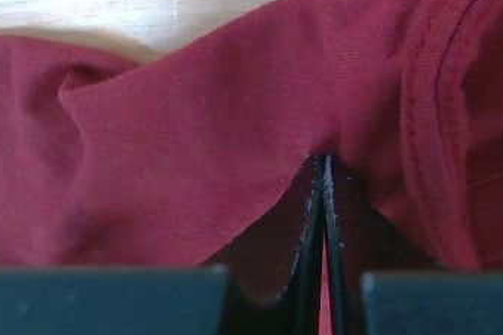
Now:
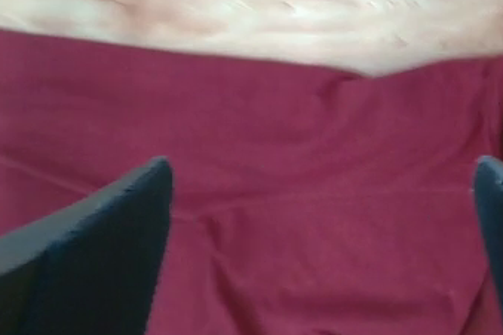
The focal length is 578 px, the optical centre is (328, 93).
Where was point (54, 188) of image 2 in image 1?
out of view
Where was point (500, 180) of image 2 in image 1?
on the gripper
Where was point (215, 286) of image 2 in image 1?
out of view
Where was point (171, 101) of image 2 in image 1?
out of view
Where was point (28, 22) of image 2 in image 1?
out of view
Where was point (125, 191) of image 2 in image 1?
on the gripper
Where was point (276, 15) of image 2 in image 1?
out of view
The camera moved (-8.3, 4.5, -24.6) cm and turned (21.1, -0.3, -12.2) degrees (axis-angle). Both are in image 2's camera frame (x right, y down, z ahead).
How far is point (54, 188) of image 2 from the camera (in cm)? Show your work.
Match in image 1: out of view, so can't triangulate
Depth ≈ 49.1 cm
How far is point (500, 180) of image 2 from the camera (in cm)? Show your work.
Match in image 1: it moves with the camera, so can't triangulate
Depth ≈ 13.2 cm
